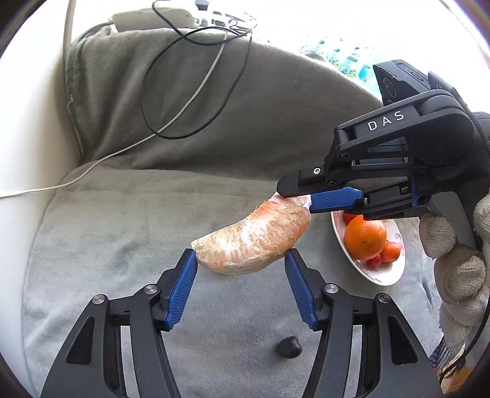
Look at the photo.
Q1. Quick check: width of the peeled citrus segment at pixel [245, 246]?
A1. Roughly 35 mm.

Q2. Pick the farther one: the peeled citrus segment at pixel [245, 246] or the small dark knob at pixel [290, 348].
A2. The small dark knob.

